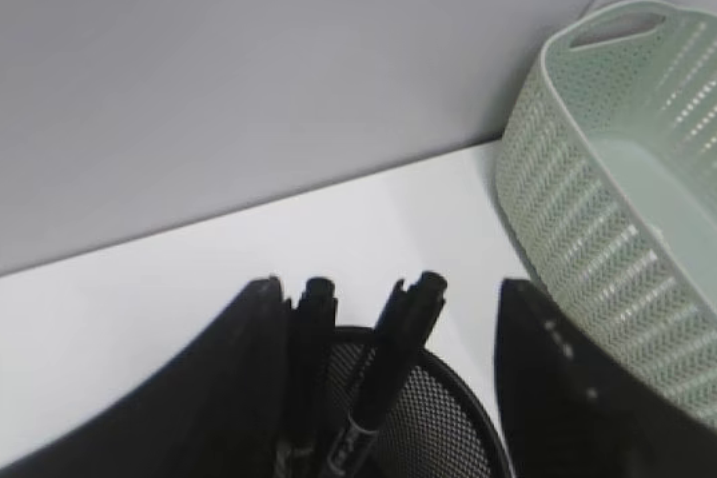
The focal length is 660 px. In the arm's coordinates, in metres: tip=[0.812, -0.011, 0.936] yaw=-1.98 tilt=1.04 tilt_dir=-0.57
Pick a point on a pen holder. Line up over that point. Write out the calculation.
Pen holder: at (438, 446)
Going straight down, the gripper lands at: (315, 425)
Offset right in the image ≈ 0.035 m
Offset up in the image ≈ -0.002 m
Image right, in the arm's axes = (cos(yaw), sin(yaw)) = (cos(-1.98), sin(-1.98)) = (-0.398, -0.917)
Image up, in the arm's axes = (-sin(yaw), cos(yaw)) = (0.917, -0.398)
Move = offset right × image right + offset up × image up = 0.035 × (-0.398, -0.917) + (-0.002) × (0.917, -0.398) = (-0.016, -0.031) m
Target = tip + move = (0.812, -0.011) + (-0.016, -0.031) = (0.796, -0.042) m
Length of the move = √((-0.016)² + (-0.031)²) = 0.035 m
Already lined up (within 0.02 m)? 0.035 ≥ 0.02, so no
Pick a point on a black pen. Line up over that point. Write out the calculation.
Black pen: at (409, 317)
Going straight down, the gripper lands at: (315, 425)
Offset right in the image ≈ 0.017 m
Offset up in the image ≈ 0.019 m
Image right, in the arm's axes = (cos(yaw), sin(yaw)) = (cos(-1.98), sin(-1.98)) = (-0.398, -0.917)
Image up, in the arm's axes = (-sin(yaw), cos(yaw)) = (0.917, -0.398)
Move = offset right × image right + offset up × image up = 0.017 × (-0.398, -0.917) + 0.019 × (0.917, -0.398) = (0.011, -0.023) m
Target = tip + move = (0.812, -0.011) + (0.011, -0.023) = (0.823, -0.034) m
Length of the move = √(0.011² + (-0.023)²) = 0.025 m
Already lined up (within 0.02 m)? 0.025 ≥ 0.02, so no
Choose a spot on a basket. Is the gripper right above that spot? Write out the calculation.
Basket: at (649, 163)
Going straight down, the gripper lands at: (315, 425)
Offset right in the image ≈ 0.207 m
Offset up in the image ≈ 0.186 m
Image right, in the arm's axes = (cos(yaw), sin(yaw)) = (cos(-1.98), sin(-1.98)) = (-0.398, -0.917)
Image up, in the arm's axes = (-sin(yaw), cos(yaw)) = (0.917, -0.398)
Move = offset right × image right + offset up × image up = 0.207 × (-0.398, -0.917) + 0.186 × (0.917, -0.398) = (0.088, -0.264) m
Target = tip + move = (0.812, -0.011) + (0.088, -0.264) = (0.900, -0.275) m
Length of the move = √(0.088² + (-0.264)²) = 0.278 m
Lined up (within 0.02 m)? 0.278 ≥ 0.02, so no
